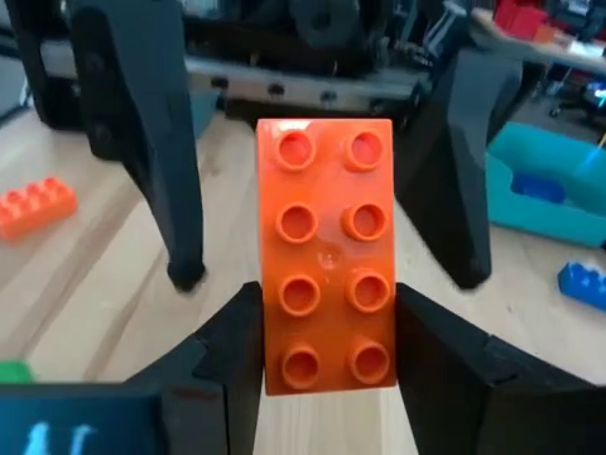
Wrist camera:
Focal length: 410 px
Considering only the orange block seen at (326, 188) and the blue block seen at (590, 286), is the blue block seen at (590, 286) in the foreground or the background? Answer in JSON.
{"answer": "the background"}

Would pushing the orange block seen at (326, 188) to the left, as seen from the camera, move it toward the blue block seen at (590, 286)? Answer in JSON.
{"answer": "no"}

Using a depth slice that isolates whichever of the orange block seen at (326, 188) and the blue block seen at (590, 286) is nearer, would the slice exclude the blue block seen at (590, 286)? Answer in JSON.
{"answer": "yes"}

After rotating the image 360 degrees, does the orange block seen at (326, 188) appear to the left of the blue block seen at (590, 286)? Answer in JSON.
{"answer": "yes"}

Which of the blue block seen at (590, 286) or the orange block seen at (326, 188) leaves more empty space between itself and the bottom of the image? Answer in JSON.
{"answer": "the orange block"}

